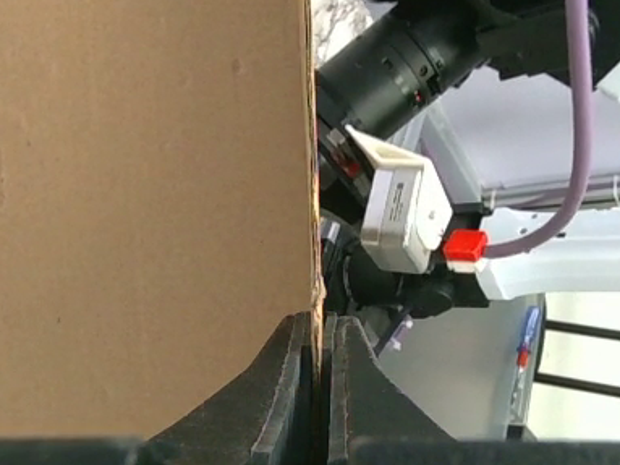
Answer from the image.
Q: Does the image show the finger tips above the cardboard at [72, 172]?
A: No.
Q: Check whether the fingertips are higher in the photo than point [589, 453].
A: Yes.
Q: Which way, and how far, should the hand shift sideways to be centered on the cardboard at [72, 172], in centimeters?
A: Around 6.9 centimeters to the left.
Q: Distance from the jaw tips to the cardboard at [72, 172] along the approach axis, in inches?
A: Approximately 1.8 inches.
